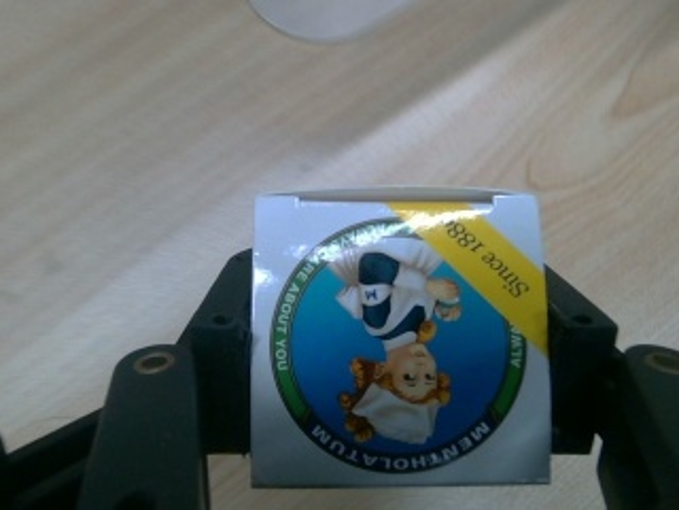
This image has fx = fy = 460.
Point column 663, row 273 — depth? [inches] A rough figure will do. 6 inches.
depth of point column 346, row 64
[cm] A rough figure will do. 16 centimeters.
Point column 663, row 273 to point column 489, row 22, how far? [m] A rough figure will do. 0.10 meters.
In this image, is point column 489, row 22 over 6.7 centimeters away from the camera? Yes.
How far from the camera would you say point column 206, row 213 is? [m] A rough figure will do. 0.15 meters.
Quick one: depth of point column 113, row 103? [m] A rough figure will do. 0.15 meters.
